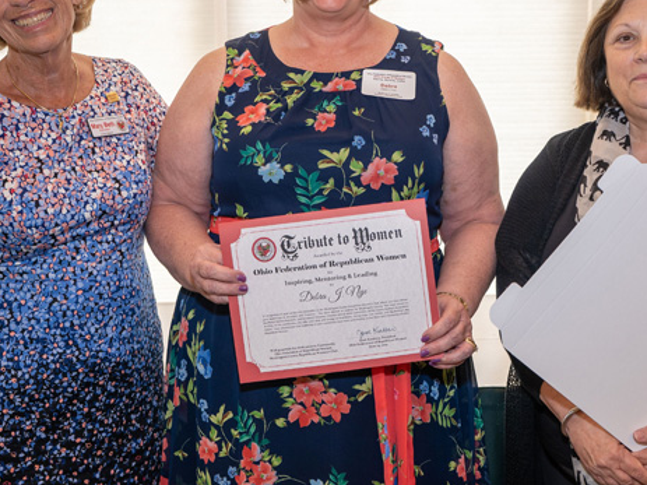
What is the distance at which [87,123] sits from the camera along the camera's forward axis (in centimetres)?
162

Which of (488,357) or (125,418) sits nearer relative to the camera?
(125,418)

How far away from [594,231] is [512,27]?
2.54 m

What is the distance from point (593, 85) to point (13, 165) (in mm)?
1189

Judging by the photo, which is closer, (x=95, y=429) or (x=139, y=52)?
(x=95, y=429)

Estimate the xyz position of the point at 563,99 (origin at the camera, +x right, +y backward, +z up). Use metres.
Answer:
(1.16, -3.72, 0.69)

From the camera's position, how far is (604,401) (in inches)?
55.0

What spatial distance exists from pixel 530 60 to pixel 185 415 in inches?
104

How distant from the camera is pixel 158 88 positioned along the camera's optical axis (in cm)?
385

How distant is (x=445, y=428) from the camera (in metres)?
1.64

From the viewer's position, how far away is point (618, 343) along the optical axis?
1368 mm

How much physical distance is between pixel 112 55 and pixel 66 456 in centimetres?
252

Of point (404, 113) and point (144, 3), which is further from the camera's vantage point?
point (144, 3)

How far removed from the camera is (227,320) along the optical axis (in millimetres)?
1635

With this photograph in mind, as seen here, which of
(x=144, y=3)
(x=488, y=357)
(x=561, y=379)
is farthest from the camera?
(x=144, y=3)

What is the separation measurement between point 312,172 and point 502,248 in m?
0.41

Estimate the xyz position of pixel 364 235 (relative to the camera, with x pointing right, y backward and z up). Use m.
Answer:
(0.07, -1.36, 0.01)

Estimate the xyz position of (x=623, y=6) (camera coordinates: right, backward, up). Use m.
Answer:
(0.59, -1.50, 0.46)

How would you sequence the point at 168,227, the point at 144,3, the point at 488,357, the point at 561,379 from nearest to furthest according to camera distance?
the point at 561,379, the point at 168,227, the point at 488,357, the point at 144,3

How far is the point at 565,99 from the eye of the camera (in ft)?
12.2

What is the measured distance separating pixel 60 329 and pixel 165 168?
383 millimetres

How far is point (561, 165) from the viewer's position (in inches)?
63.4

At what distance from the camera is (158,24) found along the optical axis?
3.70m
